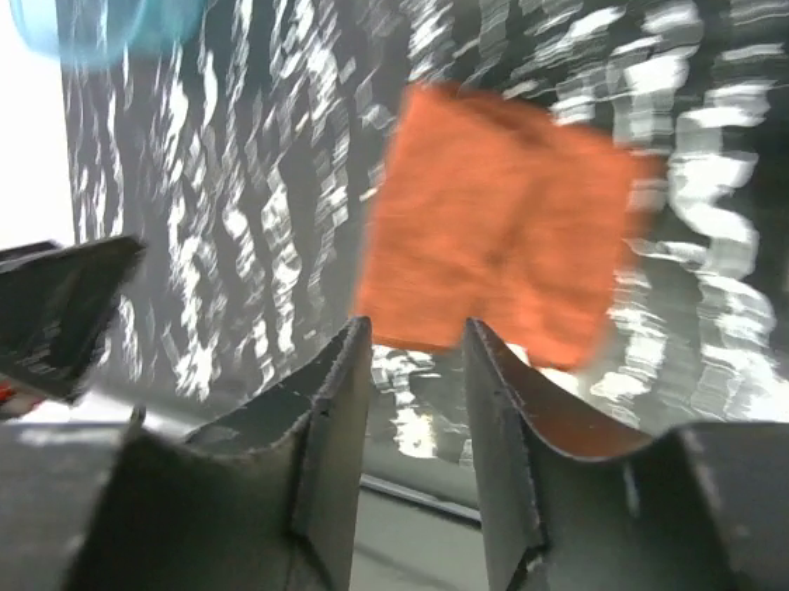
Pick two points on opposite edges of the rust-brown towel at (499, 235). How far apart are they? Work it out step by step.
Real size: about 14.1 cm
Edge pixels: (376, 202), (617, 267)
Size in the image = sqrt((617 - 376)^2 + (267 - 202)^2) = 250 px
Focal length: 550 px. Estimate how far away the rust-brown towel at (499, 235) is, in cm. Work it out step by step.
Distance = focal length * real size / size in the image = 550 * 14.1 / 250 = 31.0 cm
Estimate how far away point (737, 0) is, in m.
0.269
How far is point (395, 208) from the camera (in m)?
0.312
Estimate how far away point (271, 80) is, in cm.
45.5
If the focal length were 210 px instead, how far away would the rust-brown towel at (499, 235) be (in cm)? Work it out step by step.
Distance = focal length * real size / size in the image = 210 * 14.1 / 250 = 11.8 cm
